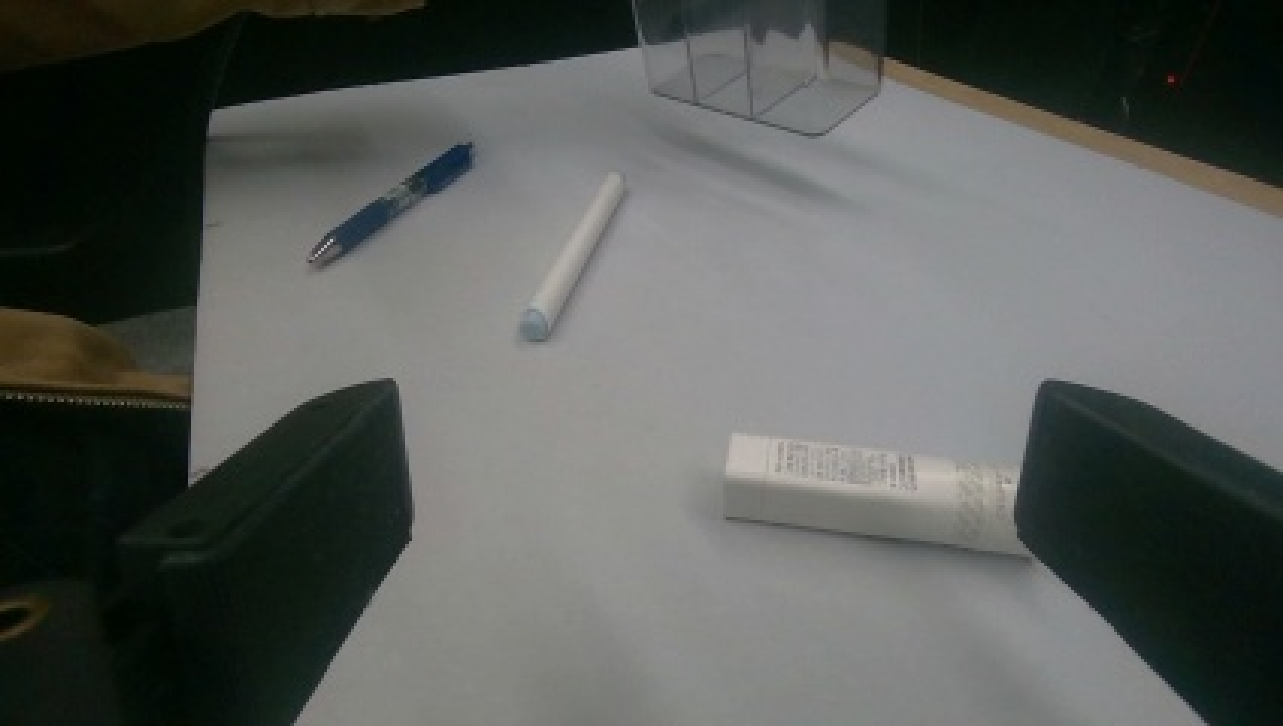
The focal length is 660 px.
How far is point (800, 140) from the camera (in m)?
0.435
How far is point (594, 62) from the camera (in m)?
0.591
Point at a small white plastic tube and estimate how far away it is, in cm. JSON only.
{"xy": [812, 485], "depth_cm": 18.2}
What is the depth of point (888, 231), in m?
0.336
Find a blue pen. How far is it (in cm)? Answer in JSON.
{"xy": [431, 179], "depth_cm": 38.2}
